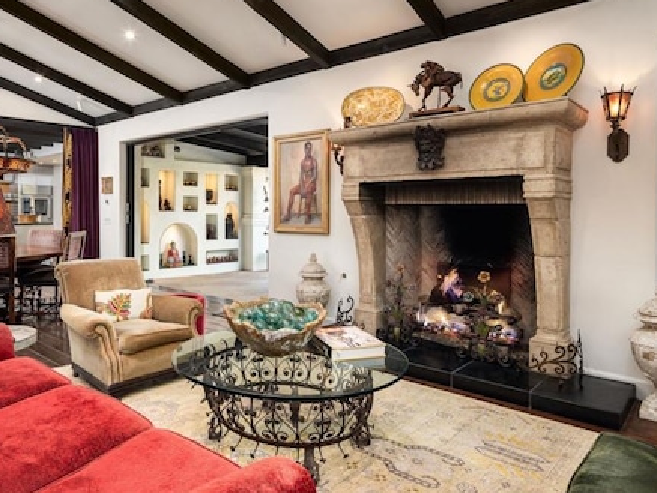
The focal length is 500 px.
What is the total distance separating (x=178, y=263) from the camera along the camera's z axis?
10199 millimetres

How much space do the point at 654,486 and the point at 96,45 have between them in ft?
20.8

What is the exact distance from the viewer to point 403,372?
245 centimetres

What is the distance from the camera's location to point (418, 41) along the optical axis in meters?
4.47

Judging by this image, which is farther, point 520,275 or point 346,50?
point 346,50

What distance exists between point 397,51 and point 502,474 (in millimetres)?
3579

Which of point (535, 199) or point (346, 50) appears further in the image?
point (346, 50)

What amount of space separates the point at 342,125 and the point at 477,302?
83.6 inches

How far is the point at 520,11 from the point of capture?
3.94 meters

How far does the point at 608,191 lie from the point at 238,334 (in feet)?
8.94

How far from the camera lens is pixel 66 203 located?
8.06 metres

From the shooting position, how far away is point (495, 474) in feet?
7.90

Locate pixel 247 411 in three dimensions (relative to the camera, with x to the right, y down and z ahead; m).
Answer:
(-0.42, 0.86, 2.54)

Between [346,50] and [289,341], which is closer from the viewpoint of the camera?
[289,341]

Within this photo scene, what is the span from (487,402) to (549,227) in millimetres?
1250

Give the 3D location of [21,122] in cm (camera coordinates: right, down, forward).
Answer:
(-469, -189, 750)

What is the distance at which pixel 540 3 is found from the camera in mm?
3849

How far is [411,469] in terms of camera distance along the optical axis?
241 cm

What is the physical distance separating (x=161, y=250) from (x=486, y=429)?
27.1 ft

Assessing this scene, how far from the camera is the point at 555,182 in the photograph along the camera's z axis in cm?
344

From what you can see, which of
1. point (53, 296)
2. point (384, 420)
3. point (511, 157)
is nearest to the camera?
point (384, 420)

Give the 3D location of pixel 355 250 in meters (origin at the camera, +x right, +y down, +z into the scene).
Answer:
(0.26, 0.04, 4.96)

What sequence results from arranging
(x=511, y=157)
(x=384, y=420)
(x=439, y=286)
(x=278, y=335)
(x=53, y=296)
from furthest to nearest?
(x=53, y=296), (x=439, y=286), (x=511, y=157), (x=384, y=420), (x=278, y=335)
